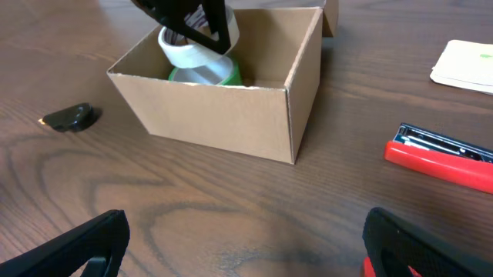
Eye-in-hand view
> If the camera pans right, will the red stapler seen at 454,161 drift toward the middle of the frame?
yes
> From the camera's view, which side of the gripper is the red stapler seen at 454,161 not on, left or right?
left
